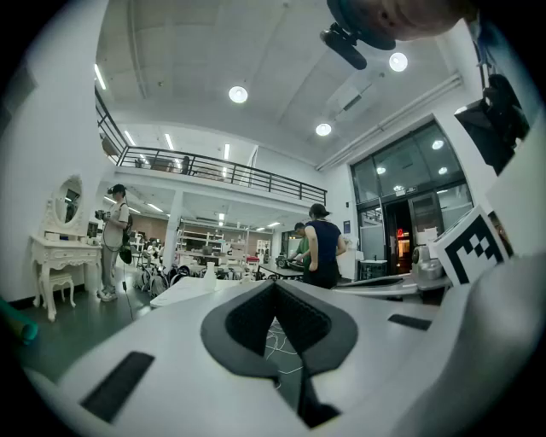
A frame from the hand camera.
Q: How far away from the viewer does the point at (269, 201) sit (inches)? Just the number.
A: 155.9
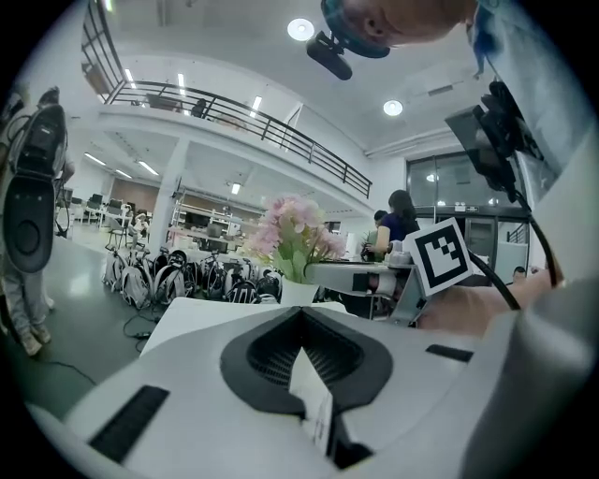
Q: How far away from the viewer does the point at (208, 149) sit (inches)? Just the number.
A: 83.8
